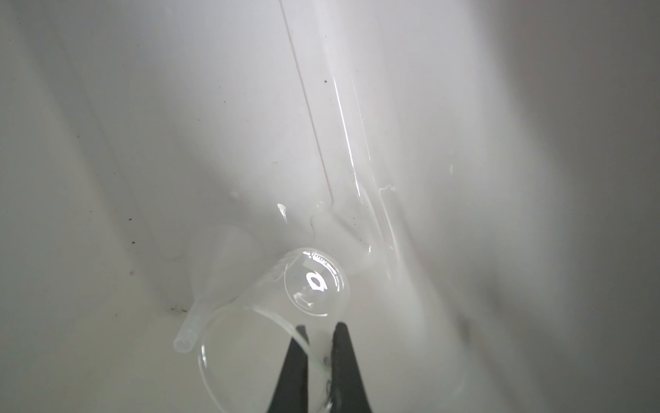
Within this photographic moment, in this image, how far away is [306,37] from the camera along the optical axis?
0.509 feet

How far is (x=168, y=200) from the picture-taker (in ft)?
0.583

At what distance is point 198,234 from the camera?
188 mm

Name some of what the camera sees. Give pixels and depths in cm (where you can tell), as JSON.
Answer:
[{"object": "clear beaker", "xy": [266, 304]}, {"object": "tub", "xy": [118, 136], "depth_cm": 16.3}]

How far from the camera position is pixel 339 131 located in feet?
0.573

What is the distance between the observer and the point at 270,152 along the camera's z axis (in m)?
0.175

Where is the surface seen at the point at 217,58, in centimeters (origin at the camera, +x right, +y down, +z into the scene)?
(-7.2, -8.8, 15.4)

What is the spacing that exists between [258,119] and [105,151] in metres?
0.110

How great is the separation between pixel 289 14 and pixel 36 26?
15.7 centimetres

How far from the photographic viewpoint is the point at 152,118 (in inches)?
6.33

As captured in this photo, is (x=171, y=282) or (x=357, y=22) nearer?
(x=357, y=22)

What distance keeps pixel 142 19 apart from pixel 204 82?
1.87 inches

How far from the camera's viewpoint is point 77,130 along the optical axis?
0.159 metres

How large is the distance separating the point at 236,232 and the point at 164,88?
0.340ft

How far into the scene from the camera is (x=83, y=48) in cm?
14.6

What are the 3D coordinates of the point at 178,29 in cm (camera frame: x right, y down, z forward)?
(-9.4, -10.3, 14.7)

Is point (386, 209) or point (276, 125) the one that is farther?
point (386, 209)
